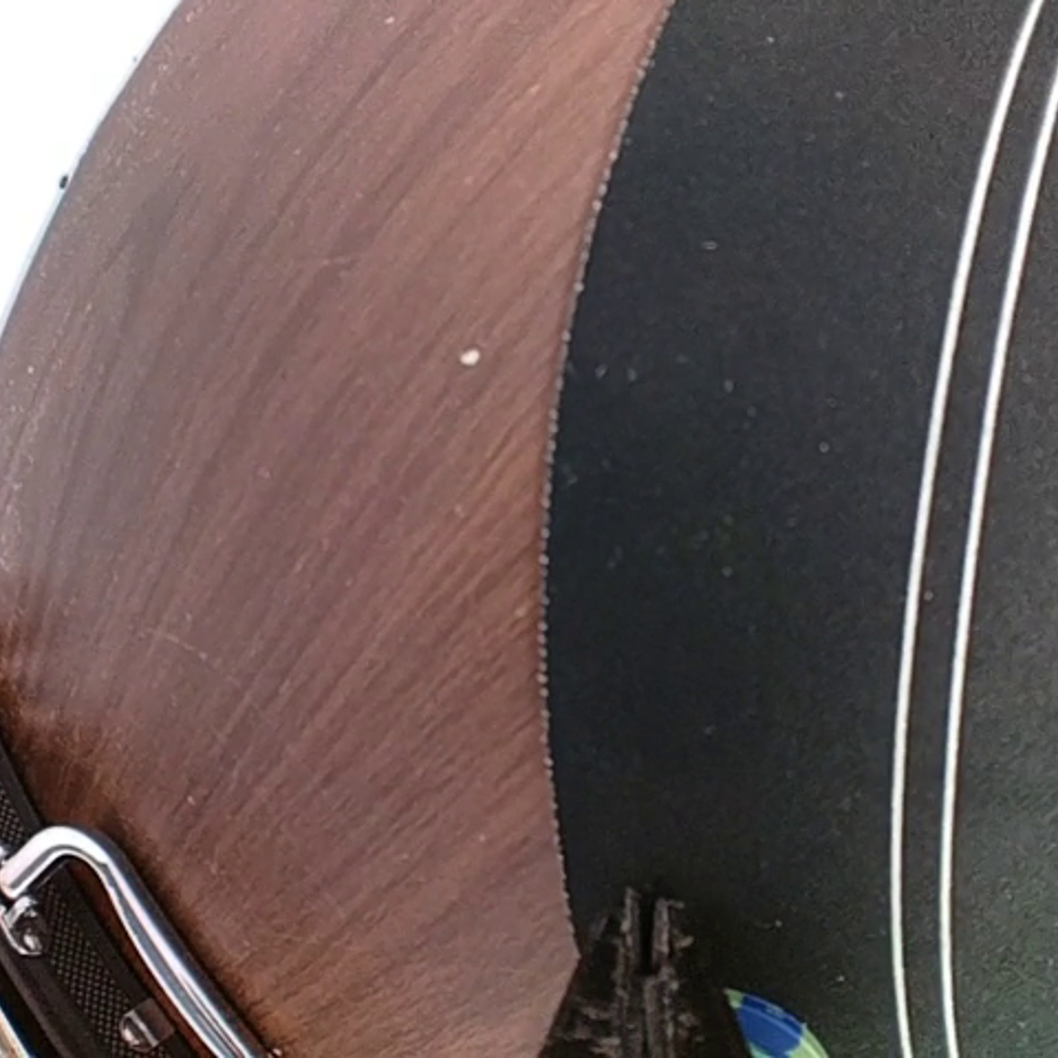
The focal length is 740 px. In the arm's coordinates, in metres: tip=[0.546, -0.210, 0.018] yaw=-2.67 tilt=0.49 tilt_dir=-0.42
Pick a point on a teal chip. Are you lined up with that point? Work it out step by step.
Teal chip: at (763, 1030)
Spot straight below the gripper: (654, 924)
Offset right in the image ≈ 0.017 m
Offset up in the image ≈ -0.015 m
Image right, in the arm's axes = (cos(yaw), sin(yaw)) = (cos(-2.67), sin(-2.67)) = (-0.891, -0.454)
Image up, in the arm's axes = (-sin(yaw), cos(yaw)) = (0.454, -0.891)
Move = offset right * image right + offset up * image up = 0.017 * (-0.891, -0.454) + (-0.015) * (0.454, -0.891) = (-0.022, 0.006) m
Target = tip + move = (0.546, -0.210) + (-0.022, 0.006) = (0.524, -0.204) m
Distance to move = sqrt((-0.022)^2 + 0.006^2) = 0.023 m
Lined up (within 0.02 m)? 0.023 >= 0.02, so no
